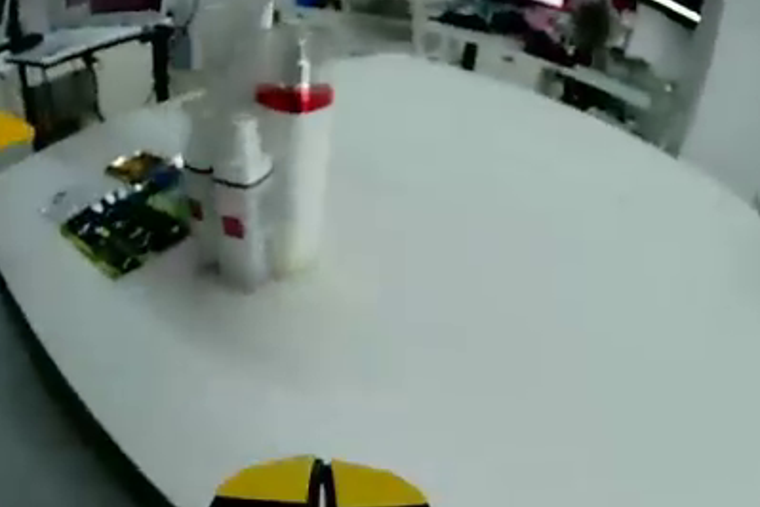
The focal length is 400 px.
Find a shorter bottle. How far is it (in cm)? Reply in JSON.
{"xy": [244, 170], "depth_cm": 21.8}
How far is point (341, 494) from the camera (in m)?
0.083
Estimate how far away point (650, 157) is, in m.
0.691
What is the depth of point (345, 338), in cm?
24.8
